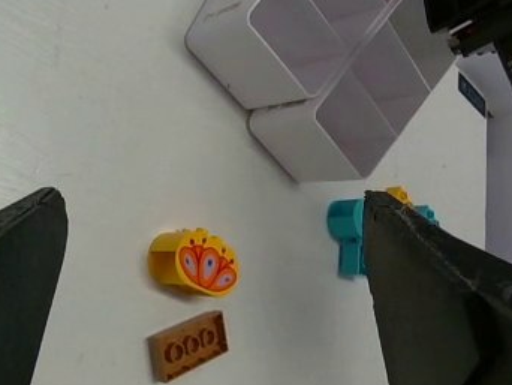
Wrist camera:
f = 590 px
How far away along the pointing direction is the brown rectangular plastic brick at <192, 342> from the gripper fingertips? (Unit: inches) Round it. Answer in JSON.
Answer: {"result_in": 3}
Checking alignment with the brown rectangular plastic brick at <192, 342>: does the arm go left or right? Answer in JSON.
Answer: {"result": "left"}
